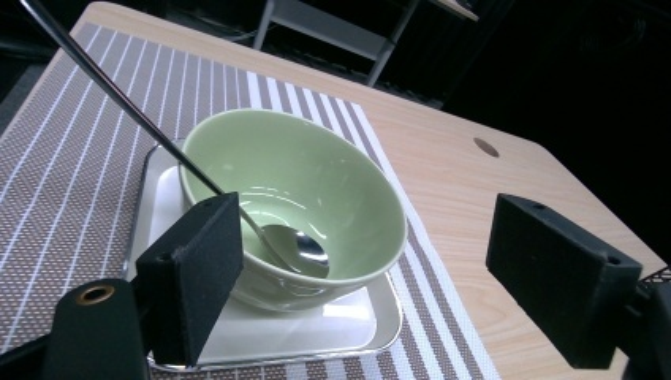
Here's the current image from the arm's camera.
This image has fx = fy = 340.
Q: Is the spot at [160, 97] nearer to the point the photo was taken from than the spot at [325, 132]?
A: no
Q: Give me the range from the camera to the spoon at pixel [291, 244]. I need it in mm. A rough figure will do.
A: 192 mm
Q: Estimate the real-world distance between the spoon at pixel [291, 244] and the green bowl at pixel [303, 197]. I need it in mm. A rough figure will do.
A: 55 mm
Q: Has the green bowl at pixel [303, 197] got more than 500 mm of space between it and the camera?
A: no
